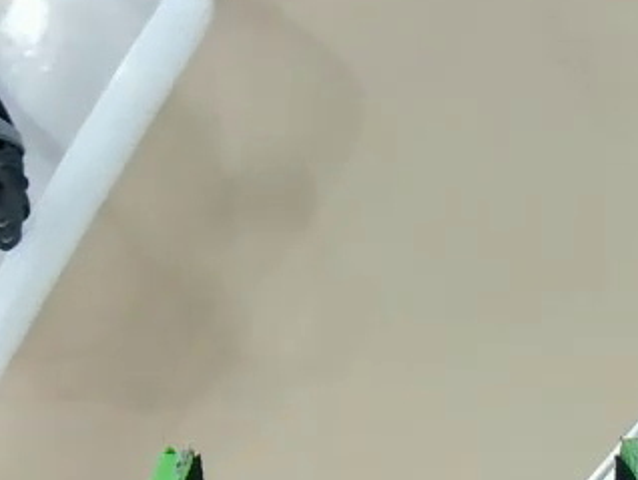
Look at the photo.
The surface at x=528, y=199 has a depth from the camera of 41 cm.
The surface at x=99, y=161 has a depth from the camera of 34 cm.
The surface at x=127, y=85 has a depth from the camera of 31 cm.
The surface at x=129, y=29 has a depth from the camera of 42 cm.
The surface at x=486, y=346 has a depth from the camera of 41 cm.
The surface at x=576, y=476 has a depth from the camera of 41 cm.
